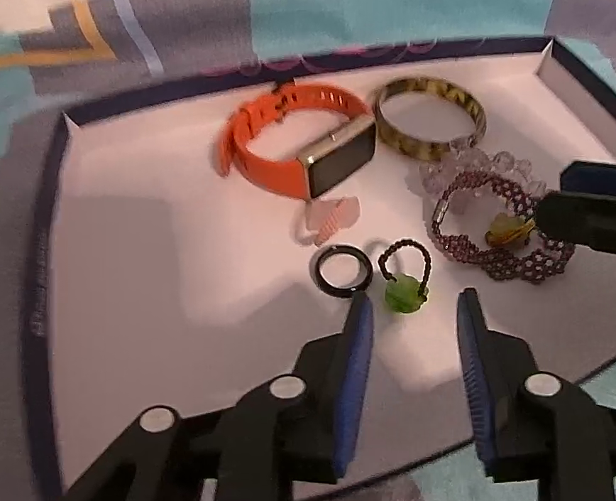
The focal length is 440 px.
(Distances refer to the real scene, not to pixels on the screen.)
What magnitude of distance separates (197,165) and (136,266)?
58 mm

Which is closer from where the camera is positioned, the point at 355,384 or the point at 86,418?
the point at 355,384

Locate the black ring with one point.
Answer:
[340, 269]

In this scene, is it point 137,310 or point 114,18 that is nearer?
point 137,310

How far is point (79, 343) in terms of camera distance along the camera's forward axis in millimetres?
154

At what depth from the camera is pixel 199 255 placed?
6.91 inches

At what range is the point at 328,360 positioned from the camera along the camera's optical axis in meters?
0.095

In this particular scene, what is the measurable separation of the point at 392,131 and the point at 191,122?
0.102 metres

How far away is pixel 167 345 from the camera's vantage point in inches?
6.08

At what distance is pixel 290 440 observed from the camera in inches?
2.93

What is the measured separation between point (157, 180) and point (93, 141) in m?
0.047

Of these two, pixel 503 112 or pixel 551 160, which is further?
pixel 503 112

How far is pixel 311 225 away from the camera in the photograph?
0.179 meters

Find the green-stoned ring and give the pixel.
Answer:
[405,276]

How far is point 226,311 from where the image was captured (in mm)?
161

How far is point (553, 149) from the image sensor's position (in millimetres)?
205

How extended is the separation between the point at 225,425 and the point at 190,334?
0.274 ft

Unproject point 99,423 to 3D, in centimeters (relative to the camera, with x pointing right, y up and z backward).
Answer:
(-7.8, -6.3, -13.7)

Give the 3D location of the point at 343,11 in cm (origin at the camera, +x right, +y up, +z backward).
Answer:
(1.8, 16.4, -27.0)
